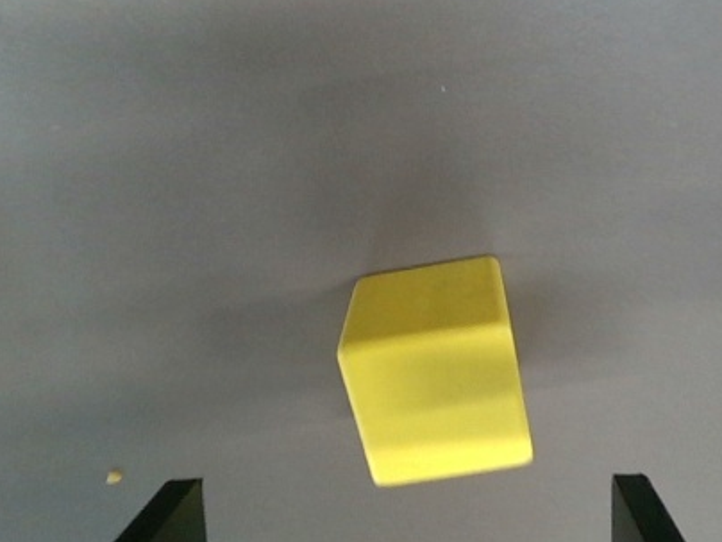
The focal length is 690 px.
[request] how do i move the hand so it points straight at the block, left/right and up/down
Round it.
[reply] 1 centimeter right / 2 centimeters up
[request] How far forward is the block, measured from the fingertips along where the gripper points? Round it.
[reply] around 3 centimeters
